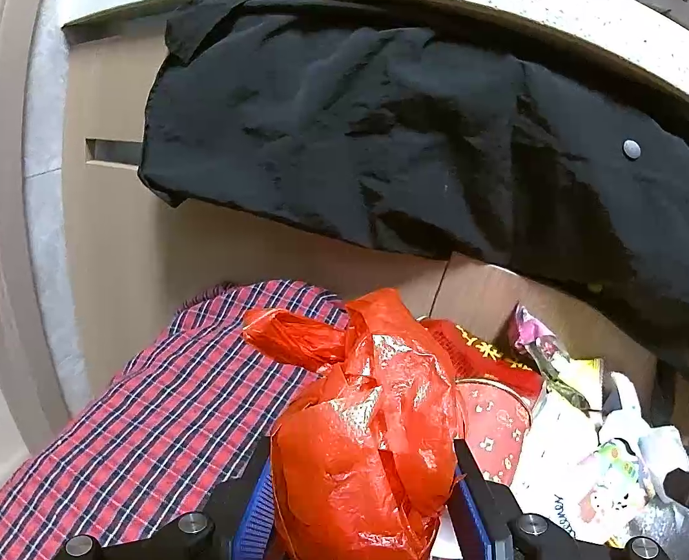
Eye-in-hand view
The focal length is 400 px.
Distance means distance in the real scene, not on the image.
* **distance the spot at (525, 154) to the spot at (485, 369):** 15.3 cm
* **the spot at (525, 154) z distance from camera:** 24.6 cm
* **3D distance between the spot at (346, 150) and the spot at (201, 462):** 22.4 cm
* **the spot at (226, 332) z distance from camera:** 28.5 cm
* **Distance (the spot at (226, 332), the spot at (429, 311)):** 16.4 cm
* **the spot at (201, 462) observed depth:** 19.3 cm
